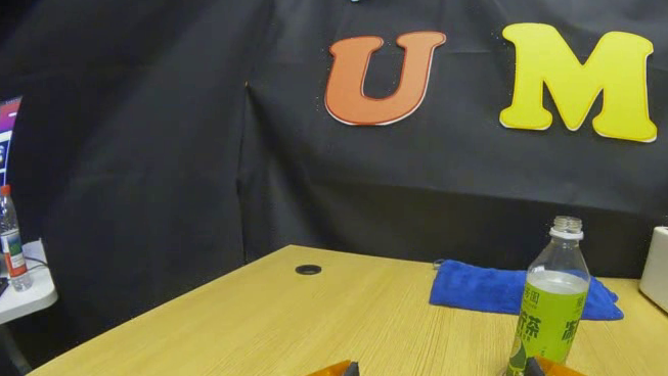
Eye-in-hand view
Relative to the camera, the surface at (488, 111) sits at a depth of 59.0 cm.
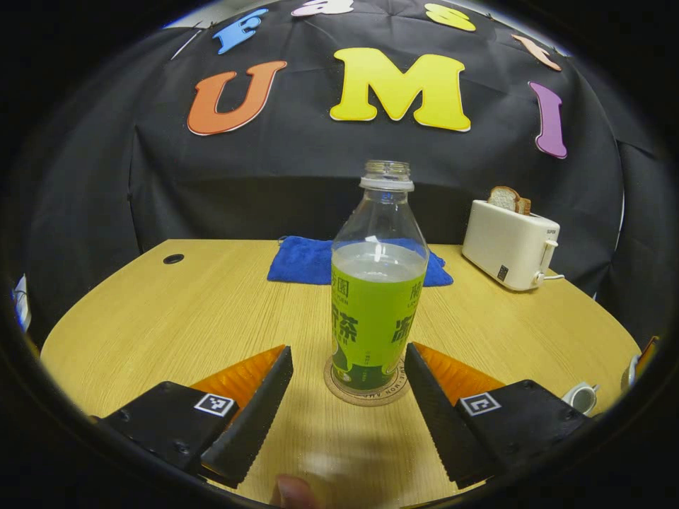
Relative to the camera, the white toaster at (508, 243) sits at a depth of 31.6 cm.
